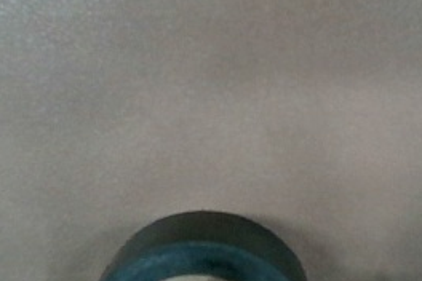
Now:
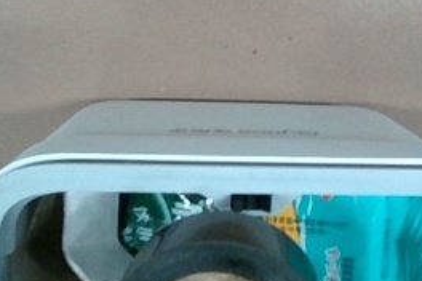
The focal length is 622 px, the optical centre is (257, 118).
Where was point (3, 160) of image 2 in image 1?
out of view
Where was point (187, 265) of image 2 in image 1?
moved
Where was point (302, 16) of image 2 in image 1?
out of view
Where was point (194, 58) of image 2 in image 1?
out of view
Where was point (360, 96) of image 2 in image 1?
out of view
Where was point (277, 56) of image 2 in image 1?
out of view
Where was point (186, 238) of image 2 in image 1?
moved
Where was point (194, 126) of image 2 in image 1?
out of view
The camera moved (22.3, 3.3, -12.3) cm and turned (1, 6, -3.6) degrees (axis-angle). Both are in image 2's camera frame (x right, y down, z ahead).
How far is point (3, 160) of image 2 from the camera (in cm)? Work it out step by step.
In image 1: out of view, so can't triangulate
Depth by eye ≈ 27.6 cm
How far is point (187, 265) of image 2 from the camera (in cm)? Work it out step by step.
In image 1: it moved, so can't triangulate
Depth by eye ≈ 13.3 cm
